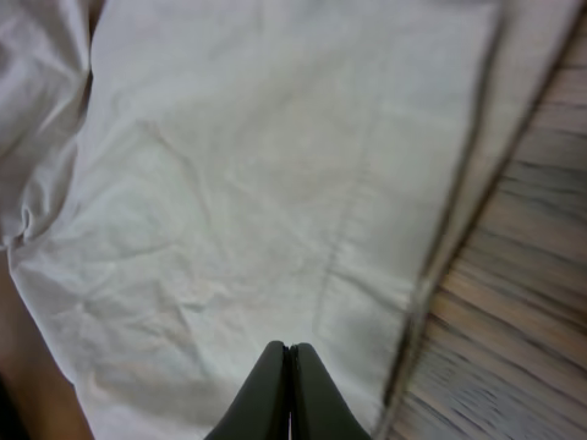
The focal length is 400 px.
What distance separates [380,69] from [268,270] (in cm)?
9.0

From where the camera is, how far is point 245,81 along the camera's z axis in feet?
0.552

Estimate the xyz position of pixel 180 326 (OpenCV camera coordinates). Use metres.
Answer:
(-0.059, 0.055, 0.205)

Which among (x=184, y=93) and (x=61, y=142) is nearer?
(x=184, y=93)

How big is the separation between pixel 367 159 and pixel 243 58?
0.073 m

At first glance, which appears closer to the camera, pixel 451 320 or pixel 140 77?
pixel 451 320

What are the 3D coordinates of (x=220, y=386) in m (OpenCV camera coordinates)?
(-0.035, 0.080, 0.189)

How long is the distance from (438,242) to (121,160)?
0.605ft

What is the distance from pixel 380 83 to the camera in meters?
0.133

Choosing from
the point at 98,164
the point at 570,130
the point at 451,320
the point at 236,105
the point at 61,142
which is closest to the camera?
the point at 570,130

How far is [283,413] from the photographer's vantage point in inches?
2.77

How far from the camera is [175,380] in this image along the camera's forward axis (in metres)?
0.207

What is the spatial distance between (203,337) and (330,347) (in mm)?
73

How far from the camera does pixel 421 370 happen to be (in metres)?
0.132

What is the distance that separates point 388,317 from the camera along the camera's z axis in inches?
5.42

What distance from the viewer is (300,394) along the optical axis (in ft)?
0.218

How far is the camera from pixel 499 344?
0.117 meters

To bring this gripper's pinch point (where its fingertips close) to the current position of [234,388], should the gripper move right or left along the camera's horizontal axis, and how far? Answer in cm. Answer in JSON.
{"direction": "left", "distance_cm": 2.6}

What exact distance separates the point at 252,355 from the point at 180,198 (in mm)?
84

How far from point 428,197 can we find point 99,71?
0.220 metres

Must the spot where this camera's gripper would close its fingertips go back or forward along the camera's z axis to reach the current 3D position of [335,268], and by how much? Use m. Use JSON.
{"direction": "forward", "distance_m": 0.053}

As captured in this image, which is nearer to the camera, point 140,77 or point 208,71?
point 208,71

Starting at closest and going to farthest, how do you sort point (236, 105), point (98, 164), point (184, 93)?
point (236, 105), point (184, 93), point (98, 164)

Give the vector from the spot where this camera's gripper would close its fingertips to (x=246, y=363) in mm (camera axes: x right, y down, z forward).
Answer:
(-20, 31, 86)

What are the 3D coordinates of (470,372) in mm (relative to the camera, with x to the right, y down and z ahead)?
(54, 47, 122)

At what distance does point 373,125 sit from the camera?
0.136 m

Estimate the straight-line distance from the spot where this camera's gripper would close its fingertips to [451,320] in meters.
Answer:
0.059
